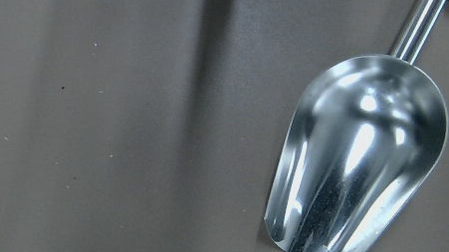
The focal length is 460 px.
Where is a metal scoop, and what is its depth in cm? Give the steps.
Position in the image: (359, 164)
Opposite edges: (339, 63), (444, 145)
Apparent size = √((444 − 339)² + (145 − 63)²) = 133 px
Physical size ≈ 8.6 cm
Distance = focal length × physical size ÷ apparent size = 460 × 8.6 ÷ 133 = 29.7 cm
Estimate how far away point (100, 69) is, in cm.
36.6
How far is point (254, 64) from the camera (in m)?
0.357
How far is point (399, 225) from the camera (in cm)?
33.4
